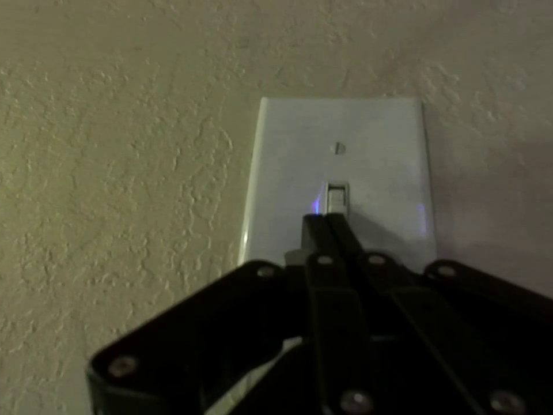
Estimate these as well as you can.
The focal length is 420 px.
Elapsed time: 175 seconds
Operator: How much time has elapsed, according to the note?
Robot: 175 seconds
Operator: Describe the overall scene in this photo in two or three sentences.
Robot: A black mechanical gripper reaches up from the bottom of the picture toward a light switch with a pale cover plate. The switch is mounted on a textured, beige-looking wall. The tips of the gripper are close to the toggle.
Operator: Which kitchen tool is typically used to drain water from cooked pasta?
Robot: A colander
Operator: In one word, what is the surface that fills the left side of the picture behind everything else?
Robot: Wall
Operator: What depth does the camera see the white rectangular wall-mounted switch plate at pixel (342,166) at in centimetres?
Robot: 20.1 cm.
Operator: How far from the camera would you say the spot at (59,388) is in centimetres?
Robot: 16.4 cm.
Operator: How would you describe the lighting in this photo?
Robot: Dim
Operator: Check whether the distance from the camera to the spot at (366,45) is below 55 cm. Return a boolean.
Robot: True
